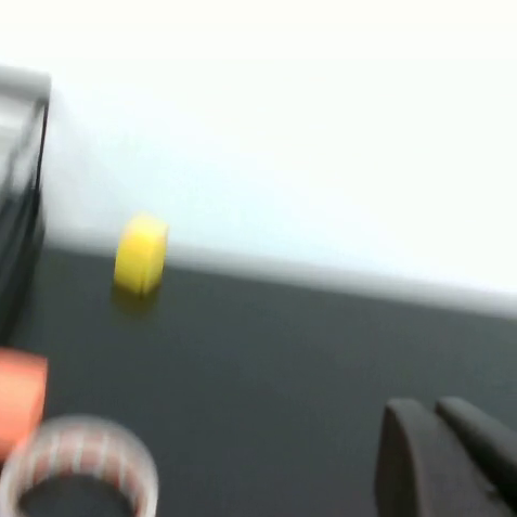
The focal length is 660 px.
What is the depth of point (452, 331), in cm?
67.5
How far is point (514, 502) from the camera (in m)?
0.086
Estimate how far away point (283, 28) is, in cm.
59.2
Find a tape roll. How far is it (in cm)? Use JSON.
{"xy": [73, 446], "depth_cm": 43.1}
